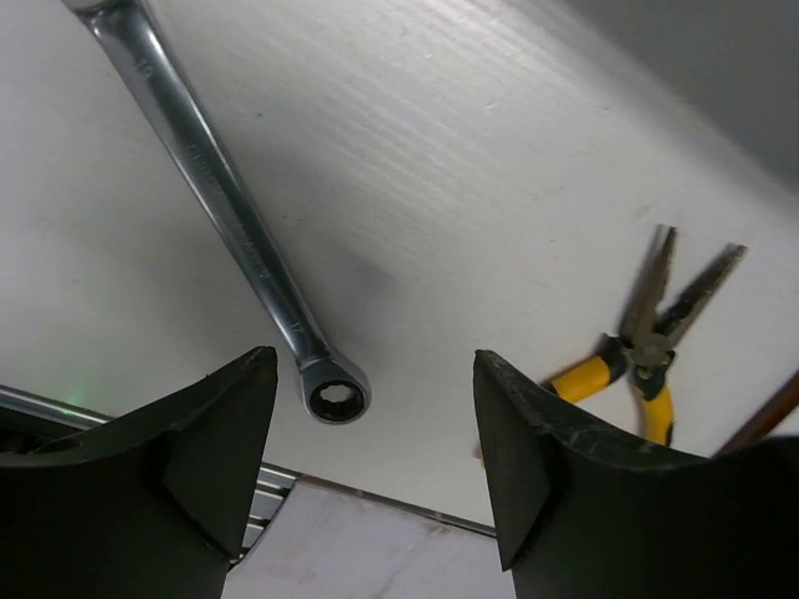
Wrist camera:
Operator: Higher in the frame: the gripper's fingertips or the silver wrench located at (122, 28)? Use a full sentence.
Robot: In the frame, the silver wrench located at (122, 28) appears higher than the gripper's fingertips.
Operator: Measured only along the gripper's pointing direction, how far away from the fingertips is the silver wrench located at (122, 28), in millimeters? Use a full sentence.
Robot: The approach depth from the fingertips to the silver wrench located at (122, 28) is about 83mm.
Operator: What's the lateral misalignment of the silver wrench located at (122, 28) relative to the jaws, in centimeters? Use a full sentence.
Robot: The side-to-side move that centers the gripper on the silver wrench located at (122, 28) is 8cm left.
